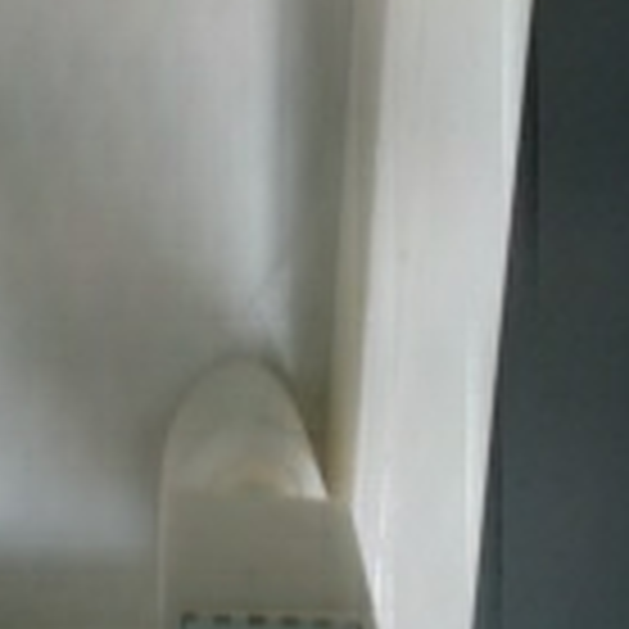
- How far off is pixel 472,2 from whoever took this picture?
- 127 mm
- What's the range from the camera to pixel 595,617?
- 182 mm
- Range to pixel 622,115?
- 165 mm
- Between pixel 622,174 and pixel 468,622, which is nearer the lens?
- Pixel 468,622
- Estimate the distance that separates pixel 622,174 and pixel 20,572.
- 143 mm
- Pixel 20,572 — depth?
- 149 mm
